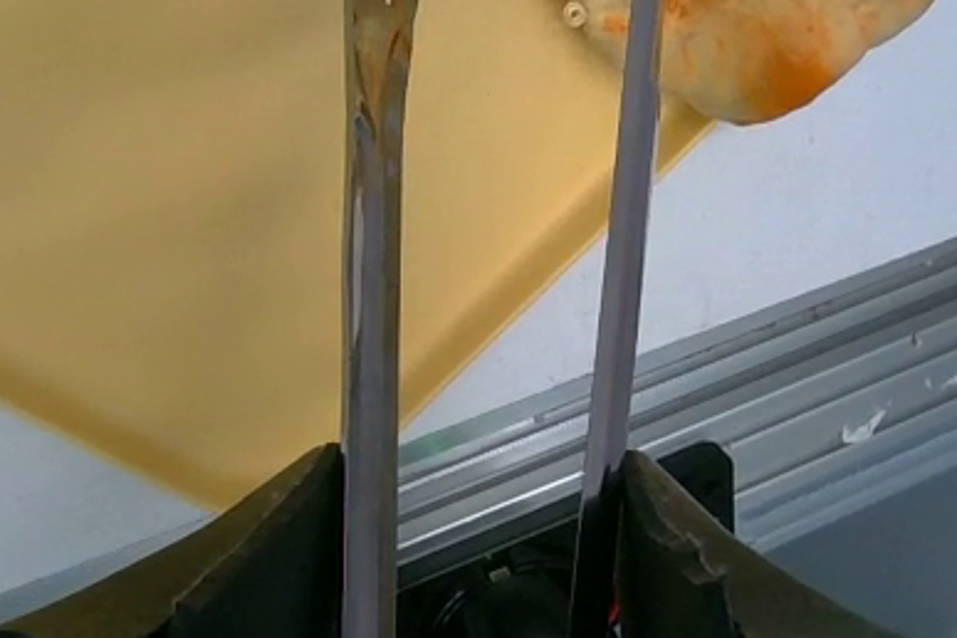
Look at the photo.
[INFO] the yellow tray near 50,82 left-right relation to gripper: Left
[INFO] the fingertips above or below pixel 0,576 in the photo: Above
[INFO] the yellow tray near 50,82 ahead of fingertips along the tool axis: 0.101 m
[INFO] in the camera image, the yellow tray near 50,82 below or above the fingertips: Above
